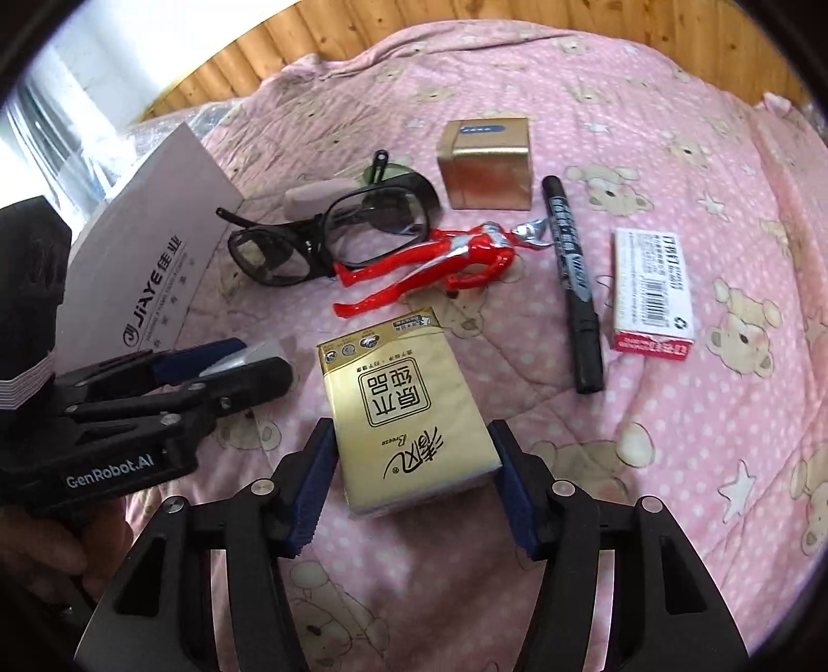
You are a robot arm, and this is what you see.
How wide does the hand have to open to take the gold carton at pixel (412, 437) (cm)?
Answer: 5.0 cm
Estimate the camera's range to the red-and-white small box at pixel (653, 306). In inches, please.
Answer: 4.1 in
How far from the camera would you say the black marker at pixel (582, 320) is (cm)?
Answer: 12.4 cm
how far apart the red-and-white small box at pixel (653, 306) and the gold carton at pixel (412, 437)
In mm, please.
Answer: 112 mm
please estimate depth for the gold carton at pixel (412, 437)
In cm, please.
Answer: 10.4 cm
